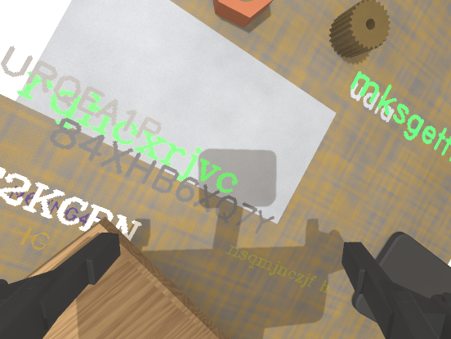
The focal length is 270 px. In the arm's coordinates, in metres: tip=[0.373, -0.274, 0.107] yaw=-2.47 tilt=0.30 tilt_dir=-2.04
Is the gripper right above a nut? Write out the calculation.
Nut: pixel (234, 6)
Where the gripper would land: (217, 209)
Gap right in the image ≈ 0.005 m
Gap up in the image ≈ 0.120 m
Image right, in the arm's axes = (cos(yaw), sin(yaw)) = (cos(-2.47), sin(-2.47)) = (-0.783, -0.622)
Image up, in the arm's axes = (-sin(yaw), cos(yaw)) = (0.622, -0.783)
Move = gap right · image right + gap up · image up = 0.005 · (-0.783, -0.622) + 0.120 · (0.622, -0.783) = (0.071, -0.097) m
New position = tip + move = (0.373, -0.274) + (0.071, -0.097) = (0.444, -0.371) m
Length of the move = √(0.071² + (-0.097)²) = 0.120 m
Lined up (within 0.02 m)? 0.120 ≥ 0.02, so no
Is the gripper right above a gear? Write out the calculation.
Gear: pixel (355, 31)
Where the gripper would land: (217, 209)
Gap right in the image ≈ 0.077 m
Gap up in the image ≈ 0.114 m
Image right, in the arm's axes = (cos(yaw), sin(yaw)) = (cos(-2.47), sin(-2.47)) = (-0.783, -0.622)
Image up, in the arm's axes = (-sin(yaw), cos(yaw)) = (0.622, -0.783)
Move = gap right · image right + gap up · image up = 0.077 · (-0.783, -0.622) + 0.114 · (0.622, -0.783) = (0.011, -0.137) m
New position = tip + move = (0.373, -0.274) + (0.011, -0.137) = (0.384, -0.411) m
Length of the move = √(0.011² + (-0.137)²) = 0.137 m
Lined up (within 0.02 m)? 0.137 ≥ 0.02, so no
